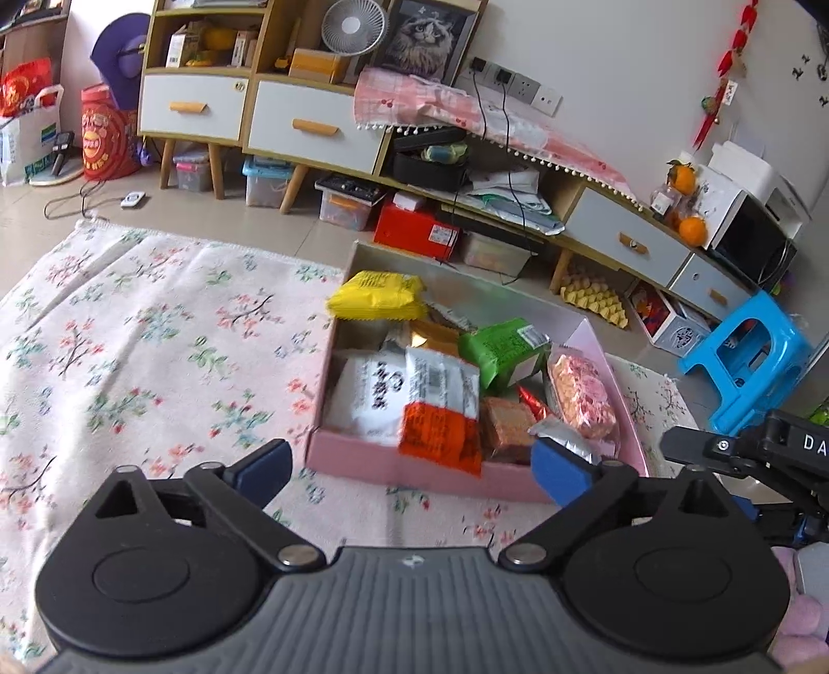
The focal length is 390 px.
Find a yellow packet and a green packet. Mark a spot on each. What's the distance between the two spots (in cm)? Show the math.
Yellow packet: pixel (372, 296), depth: about 23.7 cm
Green packet: pixel (508, 352), depth: about 27.9 cm
Gap across the image: about 10.1 cm
Depth gap = 27.9 - 23.7 = 4.2 cm
Straight-line distance = sqrt(gap across the image^2 + depth gap^2) = sqrt(10.1^2 + 4.2^2) = 10.9 cm
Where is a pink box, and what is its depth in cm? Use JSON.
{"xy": [332, 452], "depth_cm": 19.5}
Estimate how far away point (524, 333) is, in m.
0.303
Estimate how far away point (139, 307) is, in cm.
24.6
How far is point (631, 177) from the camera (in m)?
1.069
